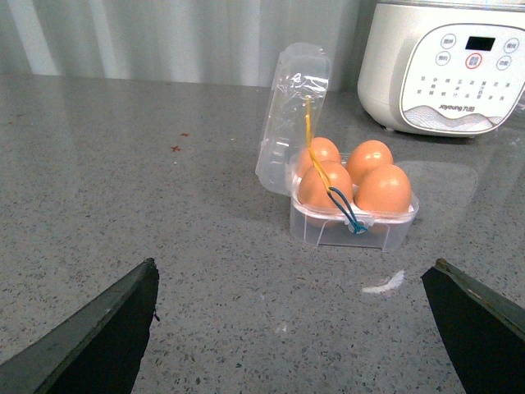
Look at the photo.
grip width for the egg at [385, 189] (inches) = 1.5
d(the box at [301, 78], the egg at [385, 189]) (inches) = 4.2
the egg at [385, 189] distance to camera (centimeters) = 24.4
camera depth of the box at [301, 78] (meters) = 0.197
